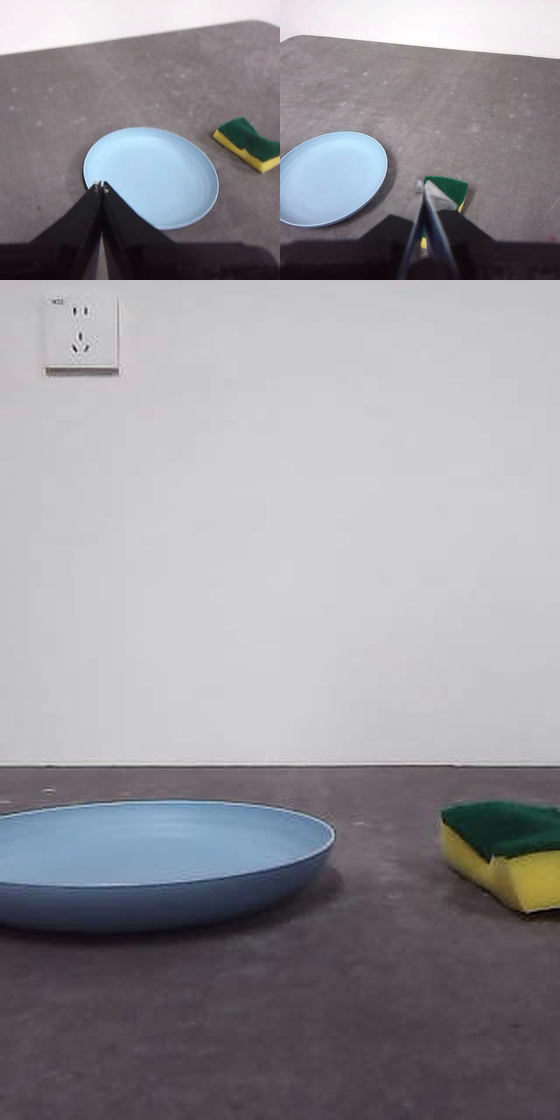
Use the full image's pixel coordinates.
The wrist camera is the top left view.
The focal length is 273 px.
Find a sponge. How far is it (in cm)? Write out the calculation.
Pixel: (252, 144)
Opposite edges: (242, 159), (258, 133)
Span in the image = √((258 - 242)² + (159 - 133)²) = 31 px
Physical span ≈ 5.0 cm
Depth = focal length × physical span / span in the image = 273 × 5.0 / 31 = 44.0 cm
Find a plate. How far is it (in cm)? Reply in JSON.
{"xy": [151, 175], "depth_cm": 44.0}
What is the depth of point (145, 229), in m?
0.09
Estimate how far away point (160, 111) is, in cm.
58.4
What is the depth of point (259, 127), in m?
0.55
